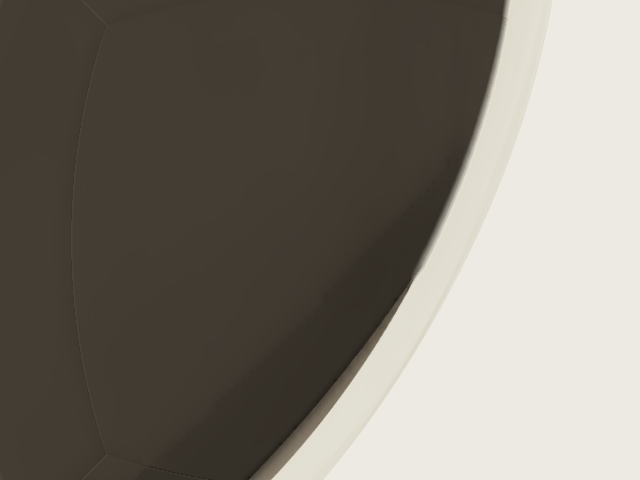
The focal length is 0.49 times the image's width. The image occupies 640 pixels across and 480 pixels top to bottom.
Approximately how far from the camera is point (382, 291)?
318 mm

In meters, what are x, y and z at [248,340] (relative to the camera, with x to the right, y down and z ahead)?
(-0.031, 0.044, 0.132)

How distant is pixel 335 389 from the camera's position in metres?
0.344

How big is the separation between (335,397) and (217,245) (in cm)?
30.9

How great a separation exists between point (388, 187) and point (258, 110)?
0.127m

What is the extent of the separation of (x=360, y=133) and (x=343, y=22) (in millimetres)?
52

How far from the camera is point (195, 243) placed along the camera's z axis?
83mm

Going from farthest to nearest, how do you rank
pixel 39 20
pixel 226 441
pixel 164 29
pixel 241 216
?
pixel 226 441
pixel 241 216
pixel 164 29
pixel 39 20

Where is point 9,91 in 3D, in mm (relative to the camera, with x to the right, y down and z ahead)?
(-50, -24, 29)

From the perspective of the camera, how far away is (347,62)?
0.100m

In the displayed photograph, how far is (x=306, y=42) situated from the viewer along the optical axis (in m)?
0.080

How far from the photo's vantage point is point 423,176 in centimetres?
25.3

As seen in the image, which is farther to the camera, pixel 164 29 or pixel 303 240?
pixel 303 240

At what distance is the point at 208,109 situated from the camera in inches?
2.62

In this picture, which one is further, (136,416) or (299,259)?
(299,259)

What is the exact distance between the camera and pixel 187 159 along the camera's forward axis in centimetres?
6.9

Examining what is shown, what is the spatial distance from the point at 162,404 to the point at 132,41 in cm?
11.6

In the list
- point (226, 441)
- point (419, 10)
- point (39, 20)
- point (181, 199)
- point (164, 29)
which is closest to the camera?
point (39, 20)

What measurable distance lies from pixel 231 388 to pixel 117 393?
7.0cm

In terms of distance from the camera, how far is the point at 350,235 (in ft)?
0.572

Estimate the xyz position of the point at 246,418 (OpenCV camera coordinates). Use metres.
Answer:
(-0.046, 0.112, 0.174)

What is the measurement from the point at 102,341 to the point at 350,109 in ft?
0.378
